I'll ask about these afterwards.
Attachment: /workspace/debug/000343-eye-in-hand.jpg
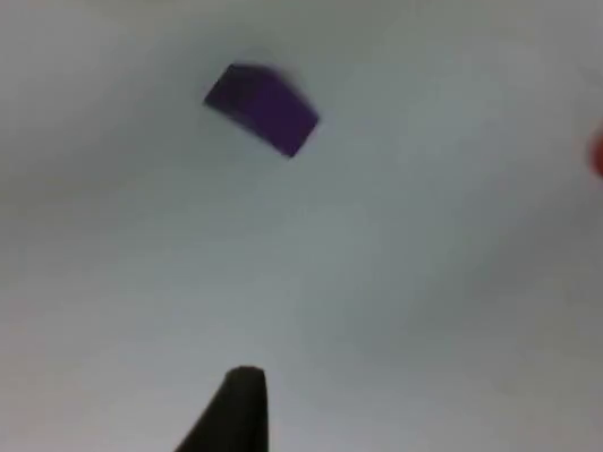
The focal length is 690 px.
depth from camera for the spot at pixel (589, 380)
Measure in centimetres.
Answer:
approximately 32.9 cm
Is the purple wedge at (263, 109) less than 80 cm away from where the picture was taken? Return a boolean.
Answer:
true
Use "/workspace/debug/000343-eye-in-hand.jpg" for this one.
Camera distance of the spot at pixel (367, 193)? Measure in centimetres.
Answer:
approximately 35.5 cm
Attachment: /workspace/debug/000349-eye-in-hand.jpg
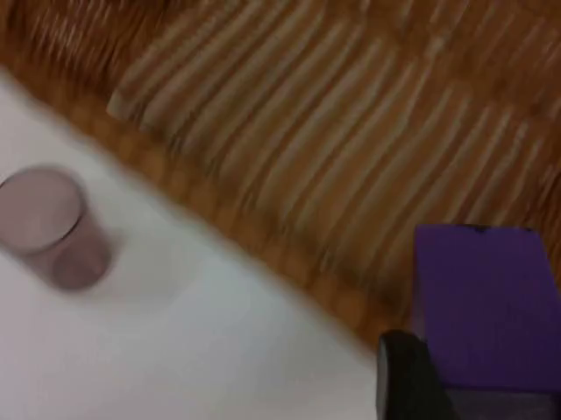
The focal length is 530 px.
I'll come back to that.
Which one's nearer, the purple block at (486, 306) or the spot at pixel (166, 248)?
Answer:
the purple block at (486, 306)
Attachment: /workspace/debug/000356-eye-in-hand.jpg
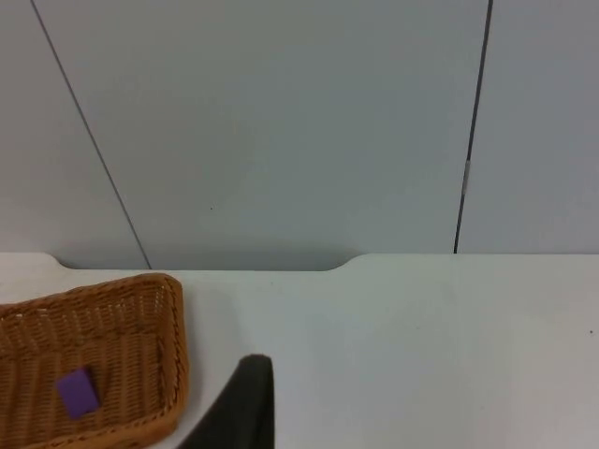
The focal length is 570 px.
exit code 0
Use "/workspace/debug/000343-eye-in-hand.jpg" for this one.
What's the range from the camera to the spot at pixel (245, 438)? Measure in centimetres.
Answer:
approximately 8.9 cm
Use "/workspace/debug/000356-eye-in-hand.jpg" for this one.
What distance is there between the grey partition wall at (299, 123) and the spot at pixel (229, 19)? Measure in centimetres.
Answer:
approximately 12.3 cm
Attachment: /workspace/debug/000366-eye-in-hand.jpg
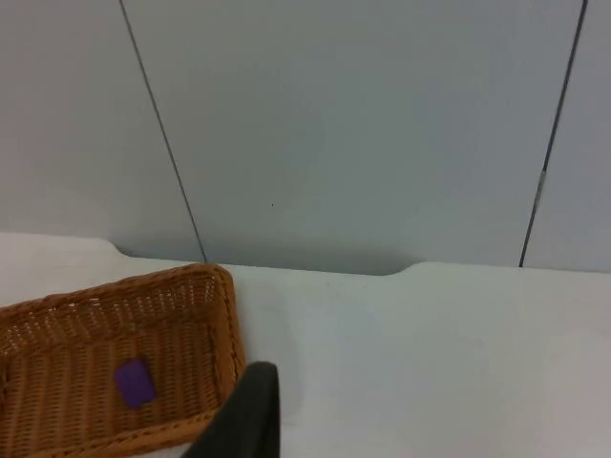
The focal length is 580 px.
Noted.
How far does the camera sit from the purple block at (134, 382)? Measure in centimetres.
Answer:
approximately 59.9 cm
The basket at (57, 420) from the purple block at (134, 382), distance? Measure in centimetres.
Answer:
approximately 9.0 cm
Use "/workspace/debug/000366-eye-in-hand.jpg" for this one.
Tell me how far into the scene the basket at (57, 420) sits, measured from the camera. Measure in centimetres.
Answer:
approximately 60.5 cm
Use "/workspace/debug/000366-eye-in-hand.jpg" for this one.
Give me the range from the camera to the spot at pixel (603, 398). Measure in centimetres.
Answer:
approximately 56.8 cm
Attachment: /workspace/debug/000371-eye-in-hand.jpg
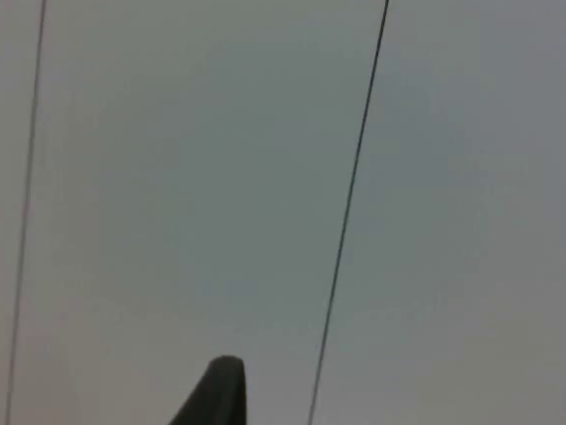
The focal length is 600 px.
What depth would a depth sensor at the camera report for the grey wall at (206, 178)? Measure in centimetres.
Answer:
approximately 75.1 cm
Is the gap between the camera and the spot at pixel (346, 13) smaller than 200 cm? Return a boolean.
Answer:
true
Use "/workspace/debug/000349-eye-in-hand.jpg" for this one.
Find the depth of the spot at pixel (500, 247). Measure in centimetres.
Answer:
approximately 13.4 cm
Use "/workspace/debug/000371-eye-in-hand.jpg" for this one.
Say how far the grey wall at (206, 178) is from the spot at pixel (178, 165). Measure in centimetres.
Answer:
approximately 3.8 cm
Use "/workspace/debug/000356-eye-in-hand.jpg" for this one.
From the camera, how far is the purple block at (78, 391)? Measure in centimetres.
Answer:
approximately 58.7 cm
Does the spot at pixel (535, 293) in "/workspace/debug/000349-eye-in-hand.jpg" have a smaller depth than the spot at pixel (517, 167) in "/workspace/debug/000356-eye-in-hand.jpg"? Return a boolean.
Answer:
true
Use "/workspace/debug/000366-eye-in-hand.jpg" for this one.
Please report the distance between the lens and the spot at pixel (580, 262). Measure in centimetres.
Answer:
approximately 67.1 cm
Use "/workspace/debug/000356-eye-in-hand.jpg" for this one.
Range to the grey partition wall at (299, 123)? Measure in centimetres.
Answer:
approximately 58.5 cm
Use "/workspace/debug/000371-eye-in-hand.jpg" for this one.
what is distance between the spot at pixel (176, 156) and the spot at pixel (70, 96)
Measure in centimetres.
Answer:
approximately 14.6 cm
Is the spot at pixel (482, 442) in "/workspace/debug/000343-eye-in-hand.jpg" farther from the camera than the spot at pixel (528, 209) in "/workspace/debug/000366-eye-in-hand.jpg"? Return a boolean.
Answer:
false
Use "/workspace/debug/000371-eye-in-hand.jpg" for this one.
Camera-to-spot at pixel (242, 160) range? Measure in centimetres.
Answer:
approximately 74.4 cm
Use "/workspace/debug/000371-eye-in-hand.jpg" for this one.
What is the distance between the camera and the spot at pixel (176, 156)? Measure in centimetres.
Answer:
approximately 74.8 cm
